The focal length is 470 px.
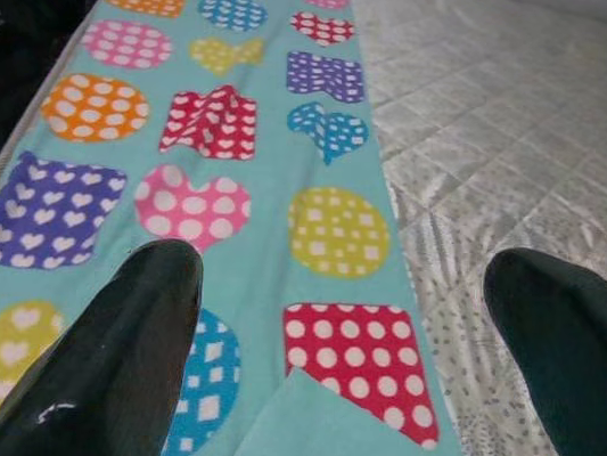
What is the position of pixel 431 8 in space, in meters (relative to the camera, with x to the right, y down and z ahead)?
(0.214, -0.365, 0.769)

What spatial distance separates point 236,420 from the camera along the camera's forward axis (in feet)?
0.84

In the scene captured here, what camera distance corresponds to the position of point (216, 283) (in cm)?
31.4

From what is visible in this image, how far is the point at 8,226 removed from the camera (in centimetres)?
31.0

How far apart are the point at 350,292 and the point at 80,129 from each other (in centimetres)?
25.7

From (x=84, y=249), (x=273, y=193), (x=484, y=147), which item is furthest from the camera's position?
(x=484, y=147)

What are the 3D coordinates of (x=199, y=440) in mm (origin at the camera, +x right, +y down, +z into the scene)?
(-55, 113, 246)

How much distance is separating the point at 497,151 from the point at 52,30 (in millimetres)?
621

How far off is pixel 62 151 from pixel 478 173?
38.5cm

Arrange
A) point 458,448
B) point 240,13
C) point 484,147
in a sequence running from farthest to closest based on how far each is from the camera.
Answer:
point 240,13 → point 484,147 → point 458,448

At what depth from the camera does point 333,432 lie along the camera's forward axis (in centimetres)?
26.1

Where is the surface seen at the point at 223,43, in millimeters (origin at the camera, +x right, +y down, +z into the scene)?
(-89, -207, 528)

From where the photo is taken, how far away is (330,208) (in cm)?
38.7

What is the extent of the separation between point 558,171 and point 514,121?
0.09 metres

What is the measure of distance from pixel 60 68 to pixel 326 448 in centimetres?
40.4

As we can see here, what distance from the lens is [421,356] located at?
0.31m

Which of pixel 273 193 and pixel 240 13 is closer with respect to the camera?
pixel 273 193

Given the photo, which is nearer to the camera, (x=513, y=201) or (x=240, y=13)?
(x=513, y=201)

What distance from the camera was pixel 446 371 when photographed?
309 millimetres

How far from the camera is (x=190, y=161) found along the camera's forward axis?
0.39m

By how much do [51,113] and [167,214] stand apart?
0.14m

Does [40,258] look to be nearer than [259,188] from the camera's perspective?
Yes

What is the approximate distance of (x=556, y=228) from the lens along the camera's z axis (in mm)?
442
